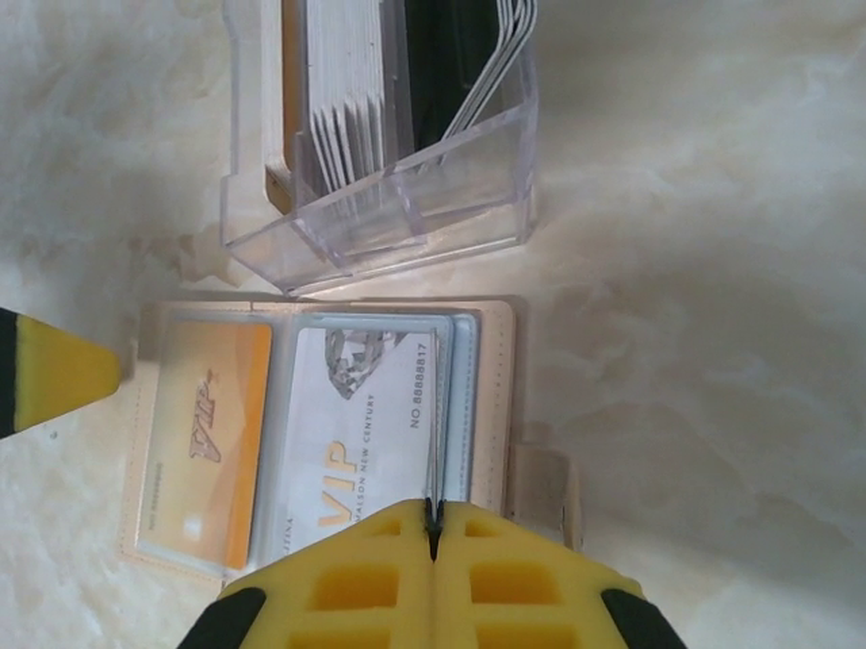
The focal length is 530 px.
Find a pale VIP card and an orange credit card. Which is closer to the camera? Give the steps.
Pale VIP card: at (361, 406), depth: about 17.5 cm
Orange credit card: at (209, 409), depth: about 20.5 cm
Compare the depths: 17.5 < 20.5
Closer: pale VIP card
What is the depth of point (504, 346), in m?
0.158
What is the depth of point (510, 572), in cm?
7.0
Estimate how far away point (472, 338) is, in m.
0.163
